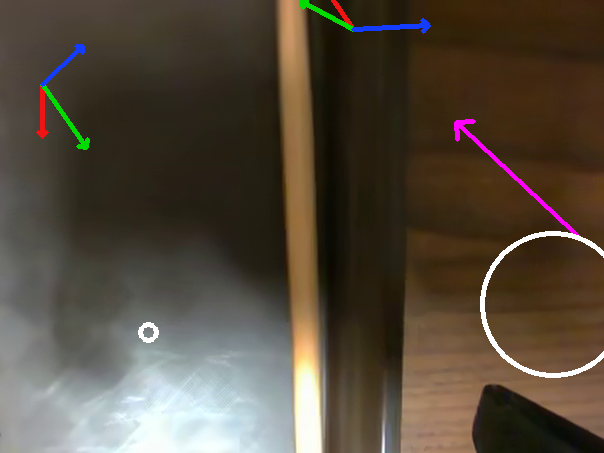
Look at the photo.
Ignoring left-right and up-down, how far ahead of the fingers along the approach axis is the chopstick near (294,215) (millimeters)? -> roughly 38 mm
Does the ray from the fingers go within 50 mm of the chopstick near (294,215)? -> yes
